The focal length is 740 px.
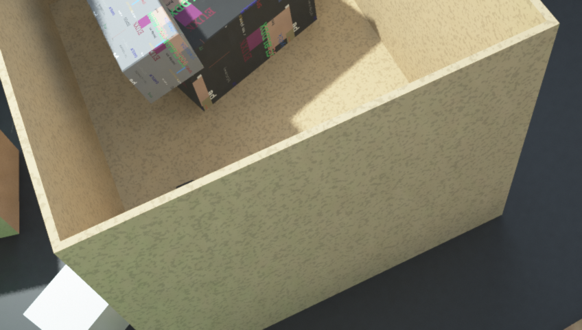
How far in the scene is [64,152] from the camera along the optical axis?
0.443 meters

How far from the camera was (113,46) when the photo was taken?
1.685ft

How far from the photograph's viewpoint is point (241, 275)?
0.438m

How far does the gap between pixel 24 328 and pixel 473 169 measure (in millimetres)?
346

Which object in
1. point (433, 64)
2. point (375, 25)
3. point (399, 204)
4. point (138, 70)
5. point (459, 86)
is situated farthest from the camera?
point (375, 25)

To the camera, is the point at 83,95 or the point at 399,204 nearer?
the point at 399,204

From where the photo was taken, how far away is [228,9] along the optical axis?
576 mm

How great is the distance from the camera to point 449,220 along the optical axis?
0.513 m

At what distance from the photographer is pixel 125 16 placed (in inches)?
20.67

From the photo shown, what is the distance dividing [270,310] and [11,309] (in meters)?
0.205

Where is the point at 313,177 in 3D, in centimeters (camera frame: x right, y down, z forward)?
(1.1, 0.6, 37.8)

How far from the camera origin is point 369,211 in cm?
44.2

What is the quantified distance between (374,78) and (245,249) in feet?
0.839

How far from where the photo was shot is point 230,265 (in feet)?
1.381

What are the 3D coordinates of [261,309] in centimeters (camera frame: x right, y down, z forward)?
(-2.0, 9.7, 49.8)

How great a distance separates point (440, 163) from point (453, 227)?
111 millimetres

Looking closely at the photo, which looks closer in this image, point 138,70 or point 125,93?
point 138,70

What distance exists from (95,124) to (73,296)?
173mm

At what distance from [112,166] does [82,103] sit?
62mm

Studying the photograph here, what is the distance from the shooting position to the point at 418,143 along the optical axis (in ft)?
1.303

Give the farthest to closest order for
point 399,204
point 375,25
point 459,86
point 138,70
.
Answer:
1. point 375,25
2. point 138,70
3. point 399,204
4. point 459,86

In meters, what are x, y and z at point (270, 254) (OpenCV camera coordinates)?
(-0.012, 0.052, 0.431)
